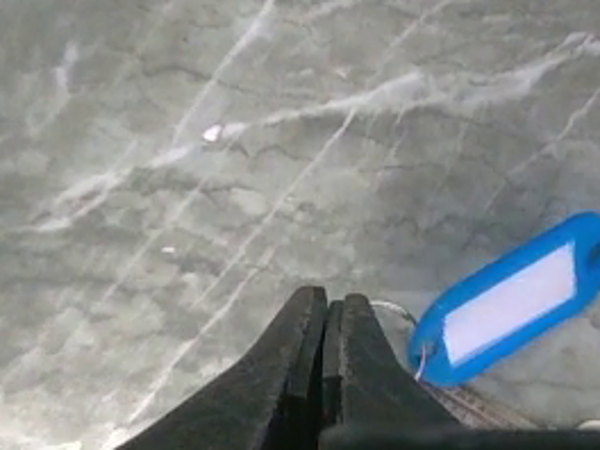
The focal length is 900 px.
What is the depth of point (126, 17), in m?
0.172
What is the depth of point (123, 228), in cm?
17.6
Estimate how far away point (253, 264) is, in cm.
17.7
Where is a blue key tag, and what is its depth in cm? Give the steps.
Position in the image: (523, 296)
Endpoints: (493, 262), (537, 337)
Apparent span = sqrt((537 - 493)**2 + (337 - 262)**2) = 87 px
Physical span ~ 1.7 cm
Depth = focal length * physical span / apparent span = 900 * 1.7 / 87 = 17.6 cm
